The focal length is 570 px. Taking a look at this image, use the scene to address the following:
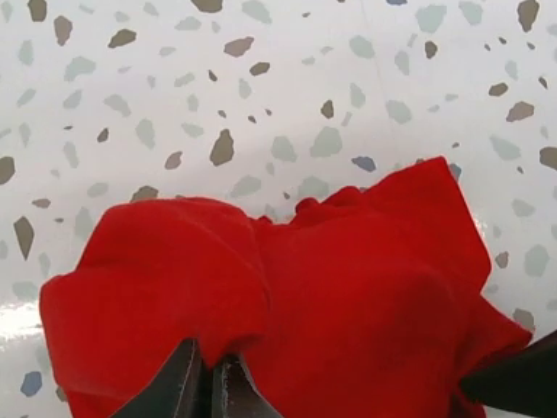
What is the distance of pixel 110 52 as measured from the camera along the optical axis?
1.227 feet

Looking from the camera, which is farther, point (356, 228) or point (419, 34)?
point (419, 34)

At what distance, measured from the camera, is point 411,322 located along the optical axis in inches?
10.06

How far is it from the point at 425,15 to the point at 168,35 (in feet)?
0.569

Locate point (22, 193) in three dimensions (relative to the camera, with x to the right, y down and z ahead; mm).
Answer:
(-162, -10, 348)

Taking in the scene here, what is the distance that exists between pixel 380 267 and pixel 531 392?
0.295ft

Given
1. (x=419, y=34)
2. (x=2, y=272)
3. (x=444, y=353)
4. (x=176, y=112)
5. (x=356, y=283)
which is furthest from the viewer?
(x=419, y=34)

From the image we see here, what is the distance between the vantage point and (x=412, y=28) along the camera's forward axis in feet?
1.303

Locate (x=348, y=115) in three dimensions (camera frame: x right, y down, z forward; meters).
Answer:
(0.045, -0.060, 0.379)

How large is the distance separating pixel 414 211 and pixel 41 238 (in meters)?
0.232

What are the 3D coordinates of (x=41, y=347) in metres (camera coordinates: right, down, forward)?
(-0.144, 0.084, 0.328)

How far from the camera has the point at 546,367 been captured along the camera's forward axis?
247mm

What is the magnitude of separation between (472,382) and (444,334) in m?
0.029

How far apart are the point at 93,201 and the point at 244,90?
12.1 cm

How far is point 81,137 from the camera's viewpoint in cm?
36.0

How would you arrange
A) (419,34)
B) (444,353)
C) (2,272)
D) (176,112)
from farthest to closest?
(419,34) → (176,112) → (2,272) → (444,353)

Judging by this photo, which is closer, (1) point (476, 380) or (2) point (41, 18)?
(1) point (476, 380)

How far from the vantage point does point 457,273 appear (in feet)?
1.124

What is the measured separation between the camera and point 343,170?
371 mm

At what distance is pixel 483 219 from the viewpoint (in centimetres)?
37.2

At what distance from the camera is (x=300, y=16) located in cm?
39.2

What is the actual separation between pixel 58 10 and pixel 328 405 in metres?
0.307
